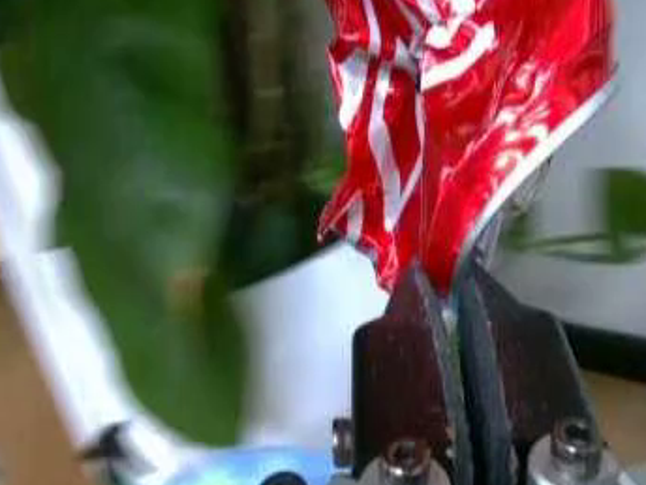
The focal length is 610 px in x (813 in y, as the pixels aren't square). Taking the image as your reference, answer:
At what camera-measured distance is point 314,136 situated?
396mm

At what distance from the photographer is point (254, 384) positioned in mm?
401

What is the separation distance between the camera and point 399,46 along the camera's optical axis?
14.0 cm

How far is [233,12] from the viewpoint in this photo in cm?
37.4

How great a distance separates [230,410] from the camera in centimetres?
42.8

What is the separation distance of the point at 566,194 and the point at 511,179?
81.5cm

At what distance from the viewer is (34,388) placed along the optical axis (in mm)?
1063

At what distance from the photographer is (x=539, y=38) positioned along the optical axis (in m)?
0.12

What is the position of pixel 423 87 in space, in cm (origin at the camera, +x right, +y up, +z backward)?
(2.2, 2.5, -13.4)

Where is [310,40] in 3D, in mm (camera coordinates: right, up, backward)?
(-7, 95, -392)

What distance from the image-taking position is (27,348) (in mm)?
1052

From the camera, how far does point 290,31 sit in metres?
0.39

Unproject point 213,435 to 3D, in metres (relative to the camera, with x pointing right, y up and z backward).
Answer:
(-0.078, -0.104, -0.440)
